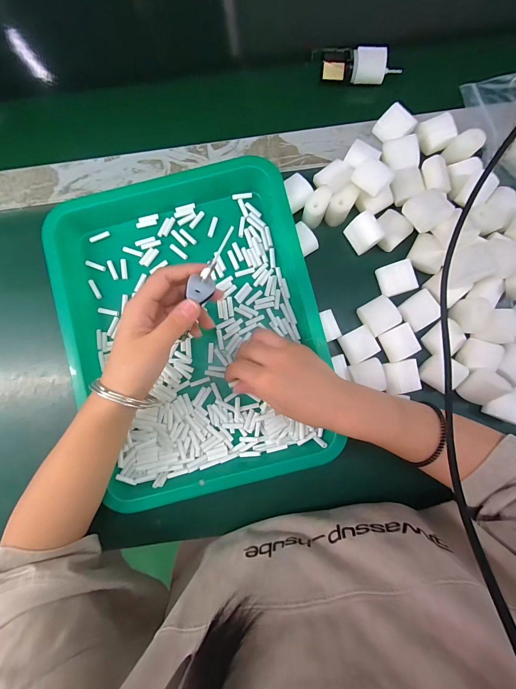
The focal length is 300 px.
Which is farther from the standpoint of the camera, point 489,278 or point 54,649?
point 489,278

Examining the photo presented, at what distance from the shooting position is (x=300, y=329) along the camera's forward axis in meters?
0.325

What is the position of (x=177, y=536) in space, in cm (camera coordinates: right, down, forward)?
(-9.1, 21.6, 33.6)

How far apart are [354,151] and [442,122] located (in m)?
0.099

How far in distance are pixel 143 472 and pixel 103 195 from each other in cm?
30.1

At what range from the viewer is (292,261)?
323mm

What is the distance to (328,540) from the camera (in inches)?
10.09

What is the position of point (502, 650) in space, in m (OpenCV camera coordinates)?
(0.128, 0.159, 0.155)

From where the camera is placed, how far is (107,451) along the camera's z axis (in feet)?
0.873

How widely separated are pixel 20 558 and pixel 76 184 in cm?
38.4

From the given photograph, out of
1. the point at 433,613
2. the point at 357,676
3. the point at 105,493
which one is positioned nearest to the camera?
the point at 357,676

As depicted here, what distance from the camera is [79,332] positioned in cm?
30.9

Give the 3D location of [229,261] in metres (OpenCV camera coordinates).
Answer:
(-0.032, -0.093, 0.336)

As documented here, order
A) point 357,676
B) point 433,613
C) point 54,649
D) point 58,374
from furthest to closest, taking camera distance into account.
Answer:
point 58,374
point 54,649
point 433,613
point 357,676

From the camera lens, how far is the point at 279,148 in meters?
0.349

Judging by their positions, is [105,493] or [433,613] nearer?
[433,613]

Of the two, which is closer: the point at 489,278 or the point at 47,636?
the point at 47,636

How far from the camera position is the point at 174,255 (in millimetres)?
338

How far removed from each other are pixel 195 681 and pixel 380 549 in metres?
0.148

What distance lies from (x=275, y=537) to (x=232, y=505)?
9.1 centimetres

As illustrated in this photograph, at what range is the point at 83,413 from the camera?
0.247 meters

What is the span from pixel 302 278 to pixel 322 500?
0.258 meters

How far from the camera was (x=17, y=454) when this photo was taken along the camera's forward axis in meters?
0.330
